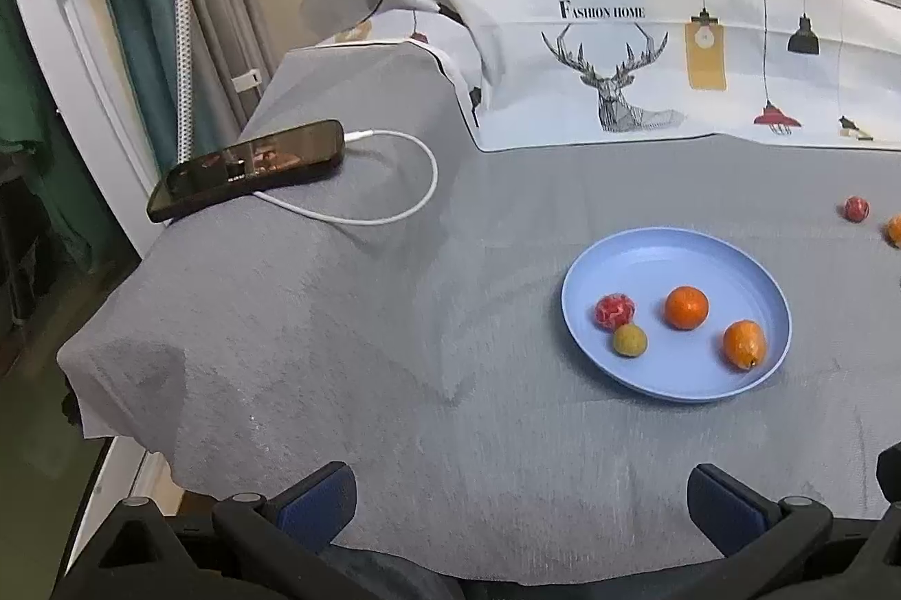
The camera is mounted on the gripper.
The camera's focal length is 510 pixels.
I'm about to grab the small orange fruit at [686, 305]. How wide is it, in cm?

Probably around 3.6 centimetres.

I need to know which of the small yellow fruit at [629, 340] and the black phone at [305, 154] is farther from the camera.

The small yellow fruit is more distant.

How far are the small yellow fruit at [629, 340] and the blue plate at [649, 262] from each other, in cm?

It comes to 10.7 centimetres.

